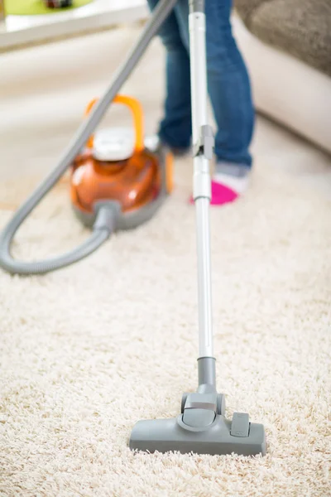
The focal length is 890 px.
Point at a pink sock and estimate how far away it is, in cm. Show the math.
Pixel: (227, 188)
Edge pixels: (191, 202), (247, 179)
Size in pixels = √((247 - 191)² + (202 - 179)²) = 61 px
Physical size ≈ 18.8 cm
Depth = focal length × physical size / size in pixels = 890 × 18.8 / 61 = 274.3 cm
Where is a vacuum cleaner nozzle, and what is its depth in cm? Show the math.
Pixel: (200, 431)
Edge pixels: (132, 430), (263, 431)
Size in pixels = √((263 - 132)² + (431 - 430)²) = 131 px
Physical size ≈ 28.3 cm
Depth = focal length × physical size / size in pixels = 890 × 28.3 / 131 = 192.3 cm
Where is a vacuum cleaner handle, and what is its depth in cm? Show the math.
Pixel: (135, 116)
Edge pixels: (90, 101), (143, 128)
Size in pixels = √((143 - 90)² + (128 - 101)²) = 59 px
Physical size ≈ 17.1 cm
Depth = focal length × physical size / size in pixels = 890 × 17.1 / 59 = 257.9 cm
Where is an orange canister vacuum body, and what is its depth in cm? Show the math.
Pixel: (119, 171)
Edge pixels: (72, 201), (169, 153)
Size in pixels = √((169 - 72)² + (201 - 153)²) = 108 px
Physical size ≈ 31.6 cm
Depth = focal length × physical size / size in pixels = 890 × 31.6 / 108 = 260.4 cm
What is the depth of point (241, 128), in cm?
269.4
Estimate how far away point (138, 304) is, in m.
2.35
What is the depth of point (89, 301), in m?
2.37
